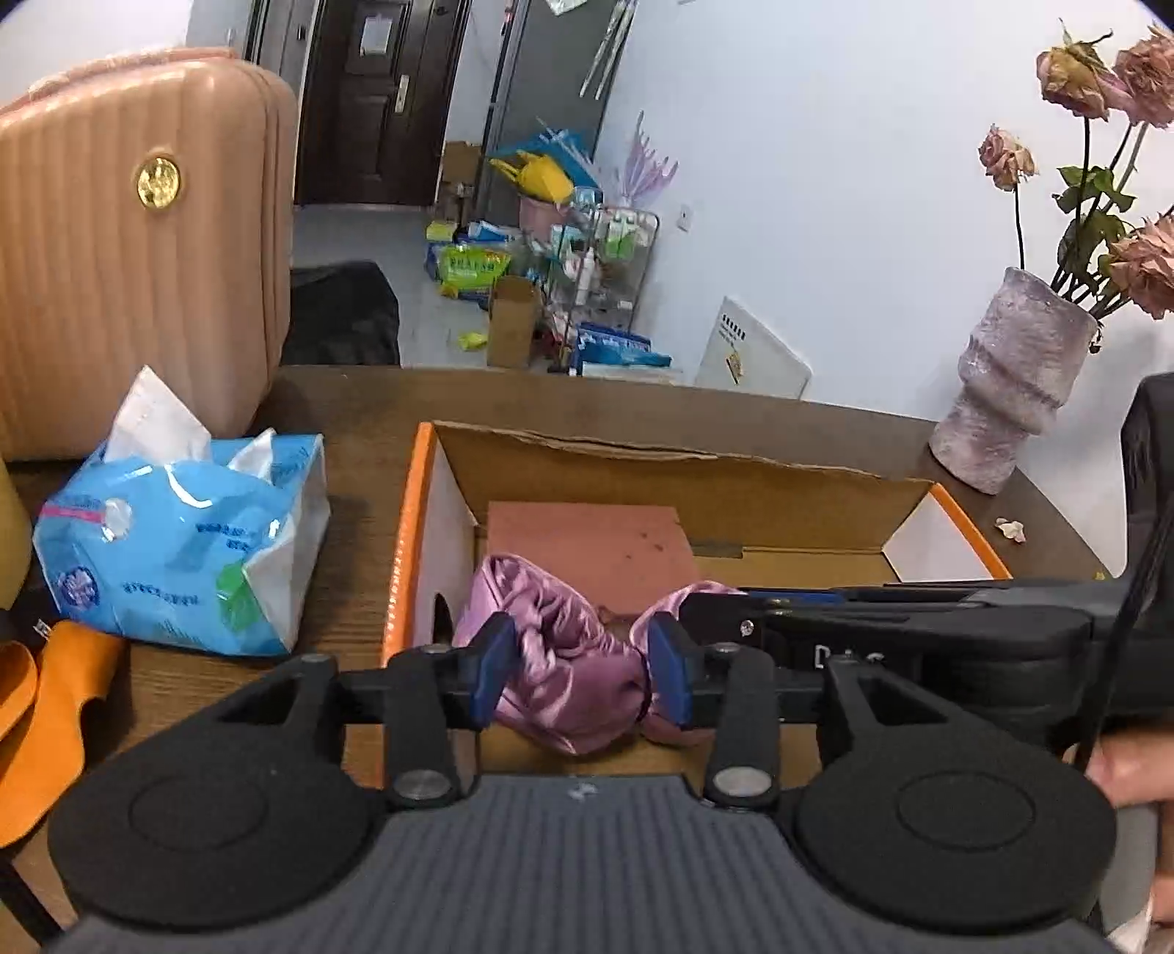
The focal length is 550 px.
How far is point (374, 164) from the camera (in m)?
3.543
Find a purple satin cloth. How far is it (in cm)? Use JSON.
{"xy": [577, 693], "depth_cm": 16.6}
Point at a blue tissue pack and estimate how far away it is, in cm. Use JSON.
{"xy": [197, 555], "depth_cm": 17.7}
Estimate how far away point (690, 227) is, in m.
1.574
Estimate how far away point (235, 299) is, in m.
0.232
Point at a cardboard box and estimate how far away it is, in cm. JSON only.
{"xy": [515, 306], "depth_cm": 189.5}
